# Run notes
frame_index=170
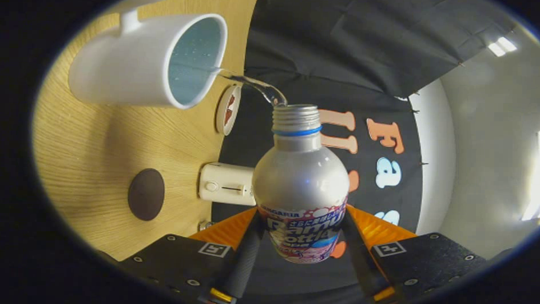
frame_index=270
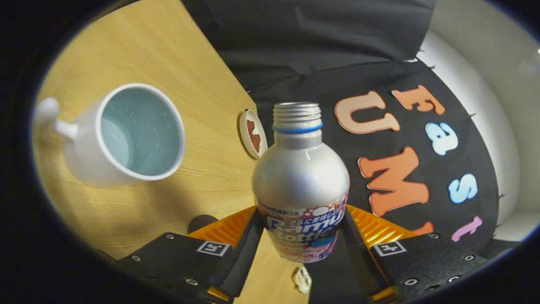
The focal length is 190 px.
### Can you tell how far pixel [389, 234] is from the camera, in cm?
Pixel [389, 234] sits about 8.5 centimetres away.

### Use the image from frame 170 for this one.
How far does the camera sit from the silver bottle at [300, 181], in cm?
That's 10.2 centimetres.

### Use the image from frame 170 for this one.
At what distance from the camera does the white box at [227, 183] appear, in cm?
53.2 centimetres, roughly.

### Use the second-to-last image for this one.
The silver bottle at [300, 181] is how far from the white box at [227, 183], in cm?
The distance is about 46.2 centimetres.

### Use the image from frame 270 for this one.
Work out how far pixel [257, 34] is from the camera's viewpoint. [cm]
Depth: 65.8 centimetres.

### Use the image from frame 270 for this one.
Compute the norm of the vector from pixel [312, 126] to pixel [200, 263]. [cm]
Close to 10.2 centimetres.

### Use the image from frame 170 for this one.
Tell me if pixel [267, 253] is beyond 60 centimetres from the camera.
yes

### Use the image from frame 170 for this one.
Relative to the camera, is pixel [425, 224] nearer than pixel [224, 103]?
no

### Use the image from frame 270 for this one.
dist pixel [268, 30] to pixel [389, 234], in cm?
Roughly 85.7 centimetres.

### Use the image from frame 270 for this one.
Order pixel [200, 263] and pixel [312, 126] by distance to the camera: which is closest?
Pixel [200, 263] is closer to the camera.

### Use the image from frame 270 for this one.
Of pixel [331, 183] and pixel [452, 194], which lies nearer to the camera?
Pixel [331, 183] is nearer the lens.

